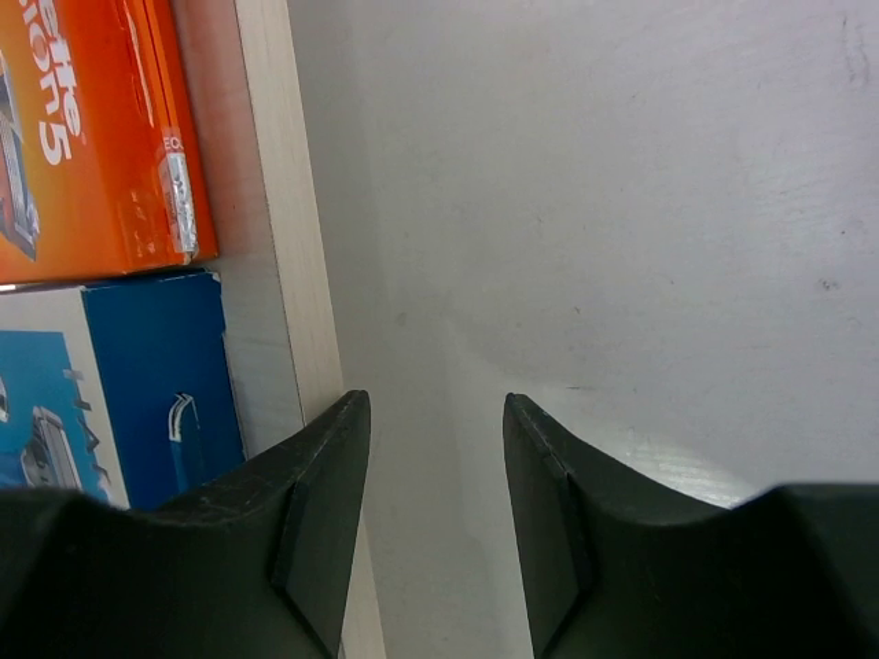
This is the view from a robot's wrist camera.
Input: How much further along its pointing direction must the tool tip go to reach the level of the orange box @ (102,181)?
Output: 0.021 m
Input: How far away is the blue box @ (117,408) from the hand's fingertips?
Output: 0.074 m
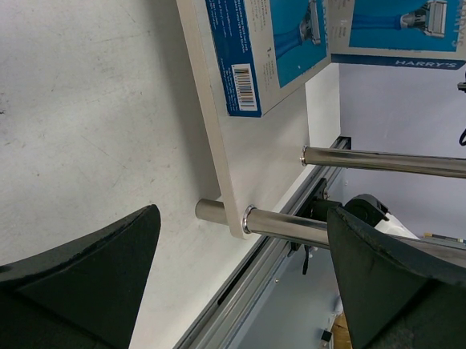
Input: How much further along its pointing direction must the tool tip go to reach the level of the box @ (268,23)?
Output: 0.171 m
